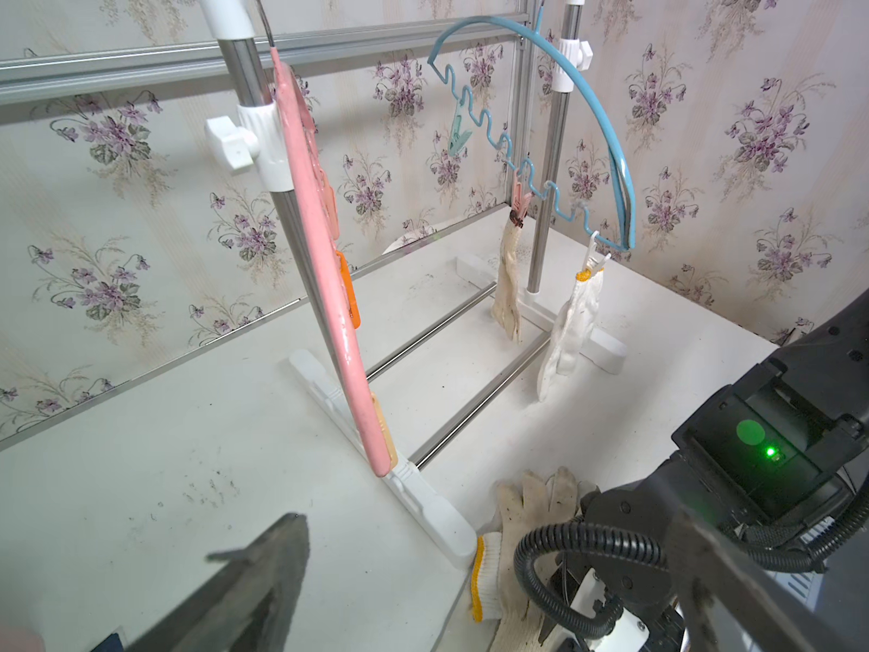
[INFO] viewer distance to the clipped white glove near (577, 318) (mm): 519
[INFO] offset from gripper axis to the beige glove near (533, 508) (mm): right by 55, down by 307
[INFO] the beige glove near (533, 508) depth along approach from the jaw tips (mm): 242
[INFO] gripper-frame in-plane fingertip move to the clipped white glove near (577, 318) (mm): right by 125, down by 142
